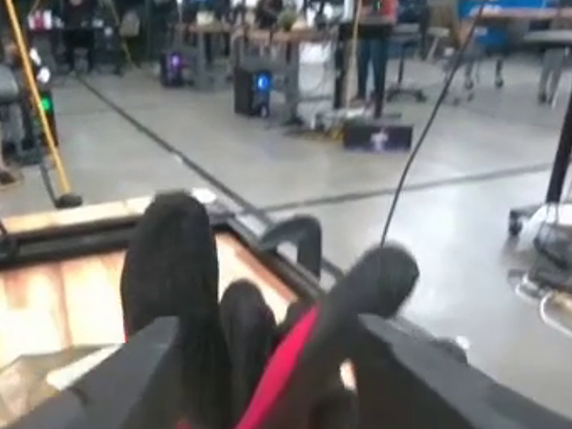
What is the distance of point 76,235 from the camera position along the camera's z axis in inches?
27.26

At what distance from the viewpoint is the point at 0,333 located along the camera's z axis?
496 mm

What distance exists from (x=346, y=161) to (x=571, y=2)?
1748mm

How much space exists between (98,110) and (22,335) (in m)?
5.36

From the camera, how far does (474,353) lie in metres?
1.99

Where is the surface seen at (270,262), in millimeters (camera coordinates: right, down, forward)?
(-20, 58, 652)

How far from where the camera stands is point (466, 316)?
87.36 inches

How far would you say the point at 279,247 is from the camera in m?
0.69

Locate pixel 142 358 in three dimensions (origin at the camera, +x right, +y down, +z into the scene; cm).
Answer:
(-2.1, 2.1, 7.8)

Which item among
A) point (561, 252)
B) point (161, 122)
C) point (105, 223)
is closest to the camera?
point (105, 223)

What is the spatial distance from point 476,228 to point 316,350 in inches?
120.73

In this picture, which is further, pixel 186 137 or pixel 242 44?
pixel 242 44

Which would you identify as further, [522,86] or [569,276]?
[522,86]

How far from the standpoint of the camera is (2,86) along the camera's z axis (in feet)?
3.37

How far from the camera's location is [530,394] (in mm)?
1795

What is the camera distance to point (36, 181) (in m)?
3.41

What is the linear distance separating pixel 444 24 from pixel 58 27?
429.3 centimetres

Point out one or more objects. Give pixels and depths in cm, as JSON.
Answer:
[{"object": "gloves", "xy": [223, 326], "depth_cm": 18.0}]
